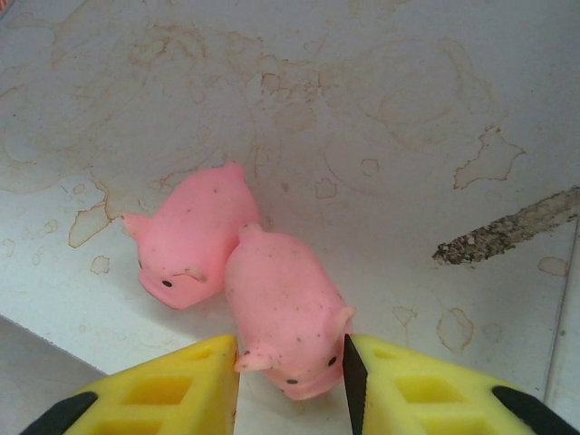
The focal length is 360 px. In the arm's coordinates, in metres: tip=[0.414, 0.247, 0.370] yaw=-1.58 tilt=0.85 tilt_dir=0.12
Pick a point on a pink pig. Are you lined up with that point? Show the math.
Pink pig: at (286, 316)
Spot straight below the gripper: (291, 353)
Gap right in the picture ~ 0.000 m
Gap up in the picture ~ 0.009 m
Picture right, in the arm's axes = (cos(yaw), sin(yaw)) = (cos(-1.58), sin(-1.58)) = (-0.009, -1.000)
Picture up, in the arm's axes = (-sin(yaw), cos(yaw)) = (1.000, -0.009)
Move = gap right * picture right + gap up * picture up = 0.000 * (-0.009, -1.000) + 0.009 * (1.000, -0.009) = (0.009, 0.000) m
New position = tip + move = (0.414, 0.247) + (0.009, 0.000) = (0.423, 0.247) m
Distance to move = sqrt(0.009**2 + 0.000**2) = 0.009 m
Lined up (within 0.02 m)? 0.009 < 0.02, so yes
